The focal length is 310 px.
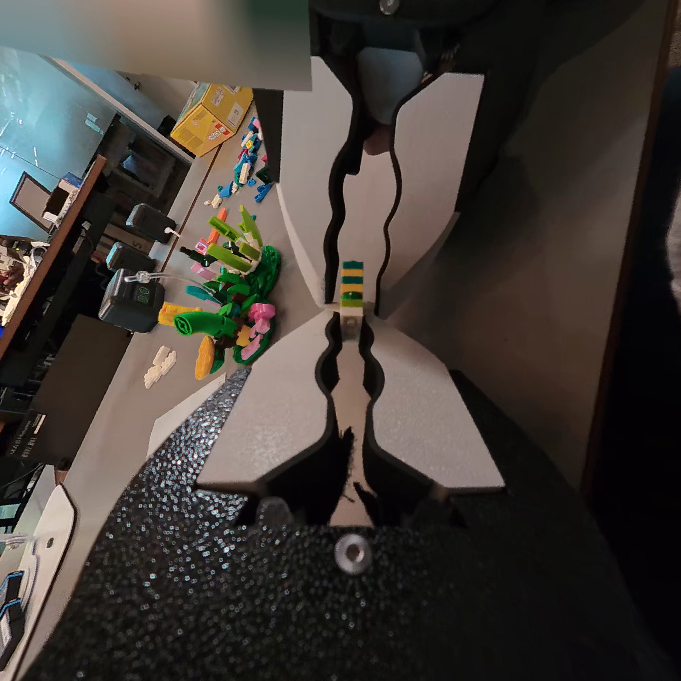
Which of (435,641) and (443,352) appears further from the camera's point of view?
(443,352)

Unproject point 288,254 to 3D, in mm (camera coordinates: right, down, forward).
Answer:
(-44, -72, 259)

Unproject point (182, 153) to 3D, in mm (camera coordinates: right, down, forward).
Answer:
(-1816, -2152, 3585)

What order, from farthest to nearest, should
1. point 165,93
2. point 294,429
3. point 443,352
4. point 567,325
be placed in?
1. point 165,93
2. point 443,352
3. point 567,325
4. point 294,429

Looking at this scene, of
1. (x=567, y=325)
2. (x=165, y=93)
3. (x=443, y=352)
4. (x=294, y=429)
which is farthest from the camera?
(x=165, y=93)

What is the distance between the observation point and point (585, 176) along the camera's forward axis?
0.390ft

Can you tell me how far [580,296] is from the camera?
0.348 ft

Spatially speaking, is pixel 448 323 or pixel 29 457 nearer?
pixel 448 323

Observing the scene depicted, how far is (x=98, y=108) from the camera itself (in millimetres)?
3153

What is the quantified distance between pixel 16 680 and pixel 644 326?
0.59 meters

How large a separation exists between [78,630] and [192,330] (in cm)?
17.2

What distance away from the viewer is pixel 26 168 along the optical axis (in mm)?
2837

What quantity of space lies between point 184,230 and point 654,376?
1.945 feet

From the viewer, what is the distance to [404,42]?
10.6 centimetres

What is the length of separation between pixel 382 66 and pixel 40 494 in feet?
2.48

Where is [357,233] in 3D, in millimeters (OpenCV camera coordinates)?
(12, -72, 205)

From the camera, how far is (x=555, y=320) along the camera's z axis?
0.357 ft

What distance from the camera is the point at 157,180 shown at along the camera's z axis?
3.78 metres

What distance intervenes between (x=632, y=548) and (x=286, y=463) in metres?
0.10

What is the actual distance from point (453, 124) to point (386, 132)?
0.06 m

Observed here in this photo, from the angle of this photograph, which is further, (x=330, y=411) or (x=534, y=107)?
(x=534, y=107)

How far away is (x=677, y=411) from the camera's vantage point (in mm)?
83

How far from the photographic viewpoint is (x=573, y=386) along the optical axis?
0.324 ft
